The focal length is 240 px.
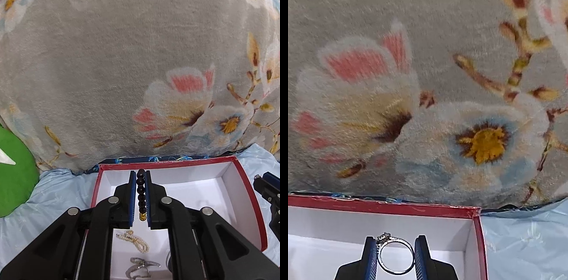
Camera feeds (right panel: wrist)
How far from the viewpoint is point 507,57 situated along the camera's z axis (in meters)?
0.25

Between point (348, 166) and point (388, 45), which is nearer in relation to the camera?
point (388, 45)

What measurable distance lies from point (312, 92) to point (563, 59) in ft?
1.00

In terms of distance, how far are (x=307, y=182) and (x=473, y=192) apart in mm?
275

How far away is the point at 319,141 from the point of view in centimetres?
31.5

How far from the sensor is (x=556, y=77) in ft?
0.85

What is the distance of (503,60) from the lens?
0.25 metres

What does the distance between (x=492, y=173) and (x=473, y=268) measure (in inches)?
5.80

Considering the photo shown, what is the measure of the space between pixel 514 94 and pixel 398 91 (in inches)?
5.40

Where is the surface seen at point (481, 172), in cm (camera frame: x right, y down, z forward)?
(7.9, 4.5, 34.3)

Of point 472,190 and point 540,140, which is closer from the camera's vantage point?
point 540,140

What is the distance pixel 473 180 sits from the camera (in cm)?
35.2

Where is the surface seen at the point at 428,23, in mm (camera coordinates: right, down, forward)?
(4, -123, 233)

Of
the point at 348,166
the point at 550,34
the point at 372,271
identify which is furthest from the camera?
the point at 348,166

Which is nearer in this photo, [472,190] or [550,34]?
[550,34]

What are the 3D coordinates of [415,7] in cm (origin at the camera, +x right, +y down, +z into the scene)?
(-0.8, -13.7, 22.1)

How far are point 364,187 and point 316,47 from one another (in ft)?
0.74

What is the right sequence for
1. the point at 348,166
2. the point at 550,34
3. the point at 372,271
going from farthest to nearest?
the point at 348,166 > the point at 550,34 > the point at 372,271

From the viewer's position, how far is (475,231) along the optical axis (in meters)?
0.26

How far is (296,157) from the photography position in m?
0.33

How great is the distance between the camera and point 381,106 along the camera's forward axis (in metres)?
0.29

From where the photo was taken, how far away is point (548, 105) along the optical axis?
28.1 centimetres

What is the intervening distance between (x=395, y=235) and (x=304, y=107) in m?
0.21
